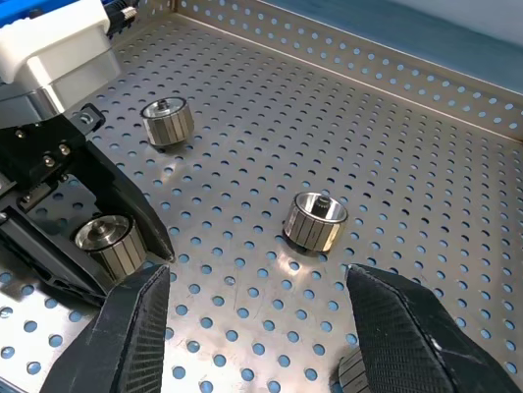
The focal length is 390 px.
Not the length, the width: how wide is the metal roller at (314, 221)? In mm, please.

Approx. 32mm

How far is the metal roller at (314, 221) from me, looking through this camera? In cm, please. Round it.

Approx. 23cm

